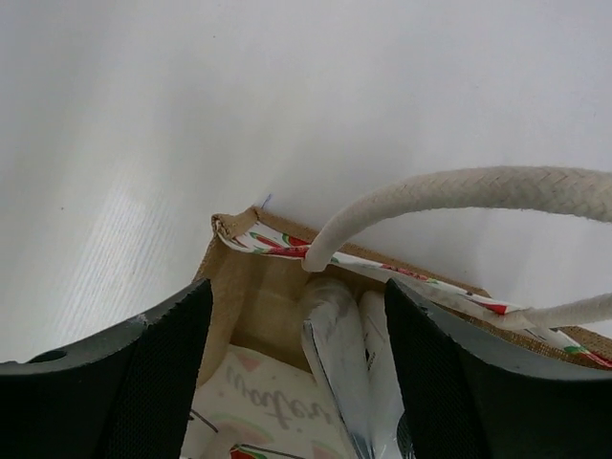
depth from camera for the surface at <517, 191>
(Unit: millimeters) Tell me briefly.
The surface at <517, 191> sits 84 millimeters from the camera.
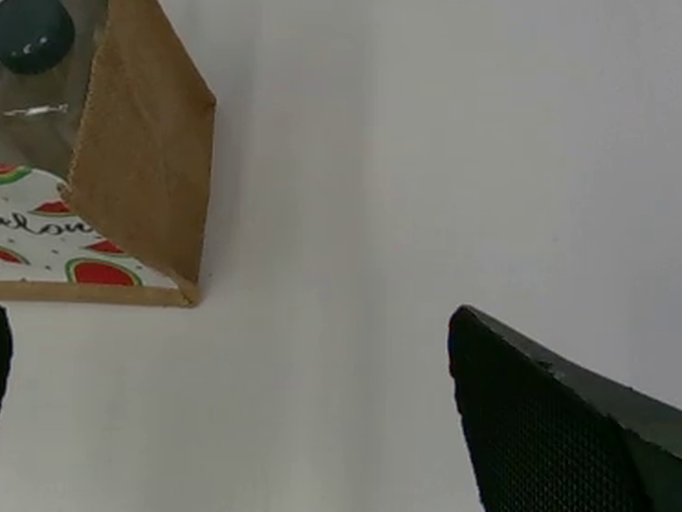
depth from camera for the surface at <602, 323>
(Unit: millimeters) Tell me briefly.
The surface at <602, 323> sits 394 millimeters from the camera.
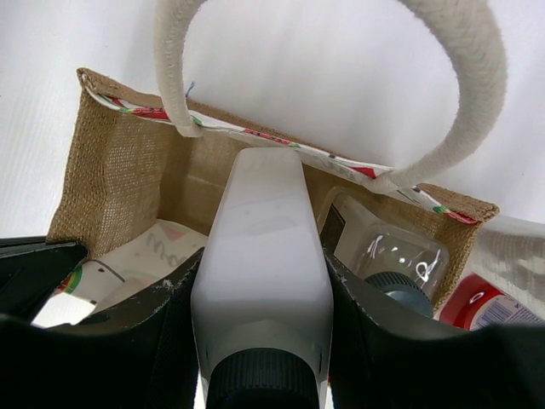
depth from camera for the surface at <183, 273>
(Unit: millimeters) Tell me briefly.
The surface at <183, 273> sits 109 millimeters from the camera.
